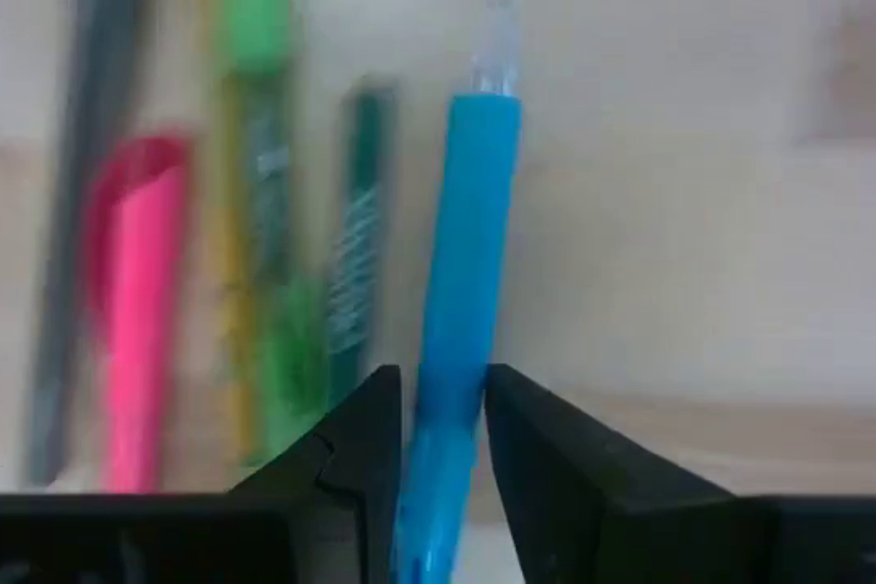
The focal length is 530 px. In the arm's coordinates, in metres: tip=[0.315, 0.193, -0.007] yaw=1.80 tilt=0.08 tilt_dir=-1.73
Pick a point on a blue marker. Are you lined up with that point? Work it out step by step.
Blue marker: pixel (484, 107)
Where the gripper would land: (444, 385)
Gap right in the image ≈ 0.004 m
Gap up in the image ≈ 0.054 m
Image right, in the arm's axes = (cos(yaw), sin(yaw)) = (cos(1.80), sin(1.80)) = (-0.227, 0.974)
Image up, in the arm's axes = (-sin(yaw), cos(yaw)) = (-0.974, -0.227)
Move = gap right × image right + gap up × image up = 0.004 × (-0.227, 0.974) + 0.054 × (-0.974, -0.227) = (-0.054, -0.008) m
New position = tip + move = (0.315, 0.193) + (-0.054, -0.008) = (0.261, 0.185) m
Length of the move = √((-0.054)² + (-0.008)²) = 0.055 m
Lined up (within 0.02 m)? 0.055 ≥ 0.02, so no
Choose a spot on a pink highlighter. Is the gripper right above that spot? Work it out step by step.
Pink highlighter: pixel (138, 203)
Where the gripper would land: (444, 385)
Gap right in the image ≈ -0.060 m
Gap up in the image ≈ 0.037 m
Image right, in the arm's axes = (cos(yaw), sin(yaw)) = (cos(1.80), sin(1.80)) = (-0.227, 0.974)
Image up, in the arm's axes = (-sin(yaw), cos(yaw)) = (-0.974, -0.227)
Move = gap right × image right + gap up × image up = -0.060 × (-0.227, 0.974) + 0.037 × (-0.974, -0.227) = (-0.022, -0.067) m
New position = tip + move = (0.315, 0.193) + (-0.022, -0.067) = (0.293, 0.126) m
Length of the move = √((-0.022)² + (-0.067)²) = 0.071 m
Lined up (within 0.02 m)? 0.071 ≥ 0.02, so no
